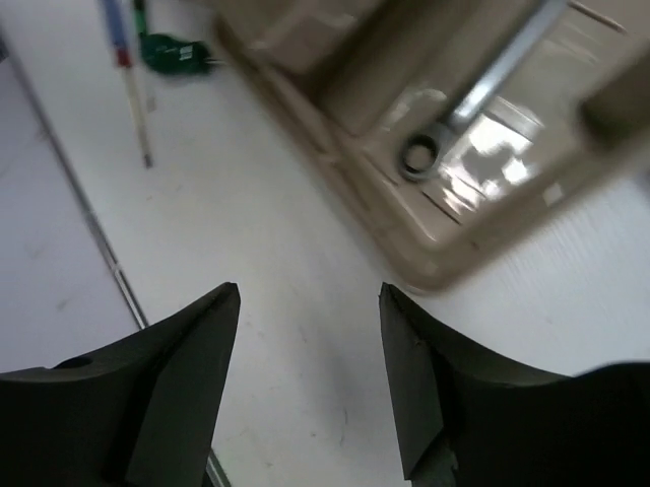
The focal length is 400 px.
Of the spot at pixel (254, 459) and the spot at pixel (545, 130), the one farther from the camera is the spot at pixel (254, 459).
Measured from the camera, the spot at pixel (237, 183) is thirty-six centimetres away.
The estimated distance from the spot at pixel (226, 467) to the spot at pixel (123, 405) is thirty-seven centimetres.
